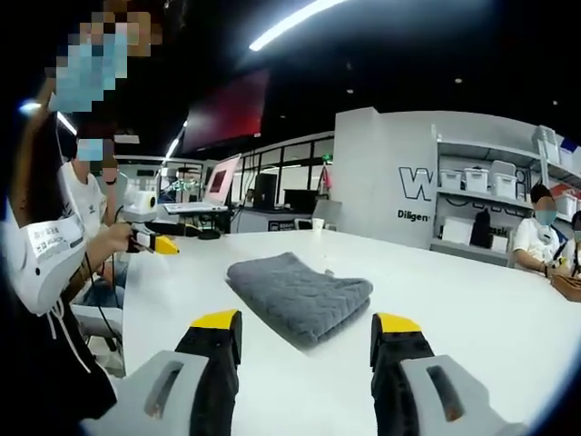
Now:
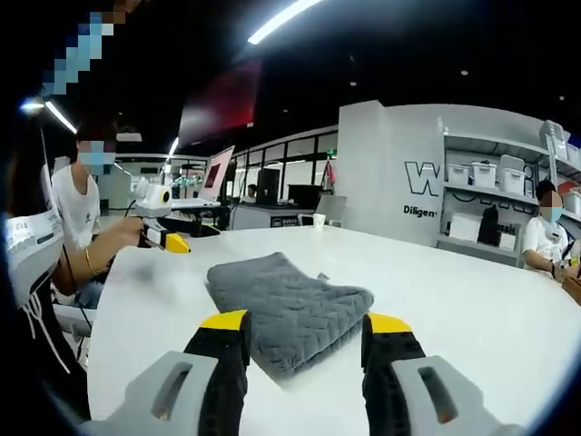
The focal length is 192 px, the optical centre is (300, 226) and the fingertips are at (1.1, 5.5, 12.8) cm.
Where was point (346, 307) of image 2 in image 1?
[352, 293]
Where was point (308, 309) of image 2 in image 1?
[321, 295]
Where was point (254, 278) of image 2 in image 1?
[272, 273]
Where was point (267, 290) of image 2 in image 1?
[284, 282]
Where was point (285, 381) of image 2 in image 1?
[310, 349]
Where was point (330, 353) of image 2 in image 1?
[341, 329]
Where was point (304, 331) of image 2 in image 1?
[321, 309]
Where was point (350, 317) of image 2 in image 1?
[356, 300]
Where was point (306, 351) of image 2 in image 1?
[325, 324]
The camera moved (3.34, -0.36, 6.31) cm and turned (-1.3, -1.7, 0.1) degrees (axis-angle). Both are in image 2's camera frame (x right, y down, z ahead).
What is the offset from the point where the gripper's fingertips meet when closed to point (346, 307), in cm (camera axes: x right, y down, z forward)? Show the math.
In image 1: (352, 293)
Lens distortion: too large to triangulate
Depth ≈ 22.7 cm
Right of the camera ≈ 5.9 cm
Down from the camera ≈ 10.5 cm
Offset = (right, down, depth) - fingertips = (5.9, 10.5, 22.7) - (1.1, 5.5, 12.8) = (4.8, 5.0, 9.9) cm
Between the fingers? no
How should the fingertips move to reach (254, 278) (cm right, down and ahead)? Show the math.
In image 1: (272, 273)
Lens distortion: small
Corrected for the turn = (272, 273) rotated by (1.3, 1.7, -0.1) degrees = (278, 268)
Disparity in x = 278 - 254 = 24 px
Pixels from centre = 278 - 300 = -22 px
Depth = (focal length × move right - pixels from centre × move ahead) / disparity = (192 × 3.34 - (-22) × 6.31) / 24 = (641.28 - (-138.82)) / 24 = 780.1 / 24 = 32.5 cm
Right of the camera ≈ -8.2 cm
Down from the camera ≈ 9.2 cm
Offset = (right, down, depth) - fingertips = (-8.2, 9.2, 32.5) - (1.1, 5.5, 12.8) = (-9.3, 3.7, 19.7) cm
Between the fingers? no
